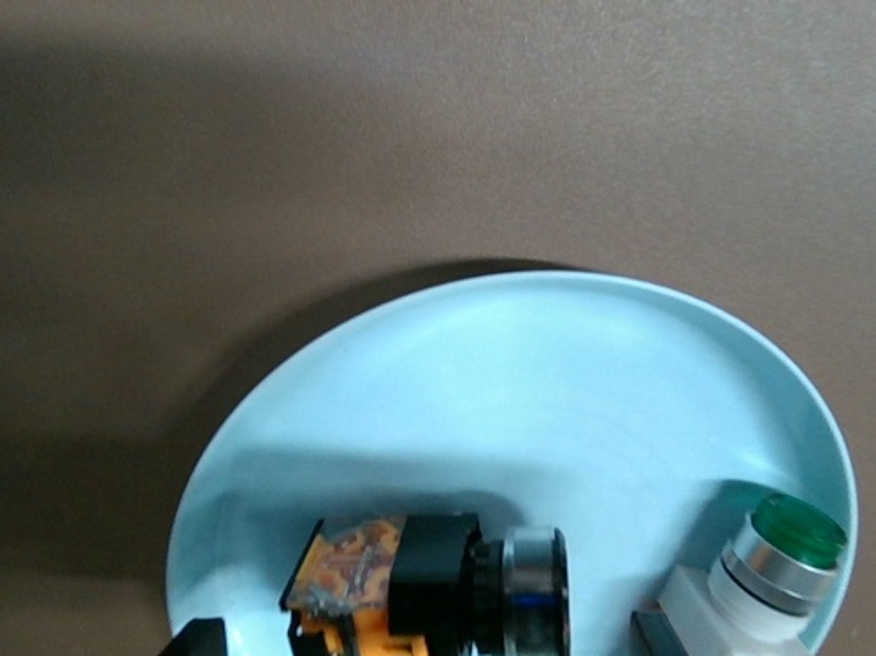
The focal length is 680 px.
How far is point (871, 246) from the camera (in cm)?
17.2
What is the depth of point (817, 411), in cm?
17.0
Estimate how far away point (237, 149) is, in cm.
14.6
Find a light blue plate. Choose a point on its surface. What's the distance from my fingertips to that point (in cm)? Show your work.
Where the fingertips would meet: at (433, 629), depth ≈ 16.4 cm
Light blue plate: at (601, 407), depth ≈ 18.0 cm
Forward = object depth - fingertip depth = 18.0 - 16.4 = 1.6 cm
Right of the fingertips ≈ 4.3 cm
Down from the fingertips ≈ -5.3 cm
Total distance = sqrt(forward^2 + right^2 + down^2) = sqrt(1.6^2 + 4.3^2 + (-5.3)^2) = 7.0 cm
